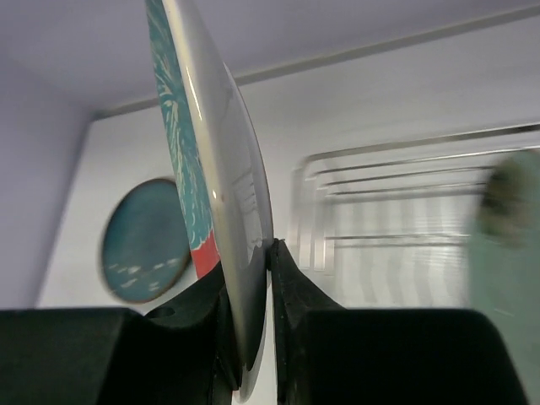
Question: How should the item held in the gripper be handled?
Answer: Grip it firmly but gently by the rim, and set it down slowly so it doesn't chip.

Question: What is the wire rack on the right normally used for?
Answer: Holding or drying dishes

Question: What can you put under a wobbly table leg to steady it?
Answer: A folded piece of card

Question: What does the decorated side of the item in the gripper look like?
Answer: It is teal with pale, wispy markings and a patch of red near the bottom.

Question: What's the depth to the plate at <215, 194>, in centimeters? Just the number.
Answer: 9.5

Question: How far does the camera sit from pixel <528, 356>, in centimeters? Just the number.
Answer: 33.3

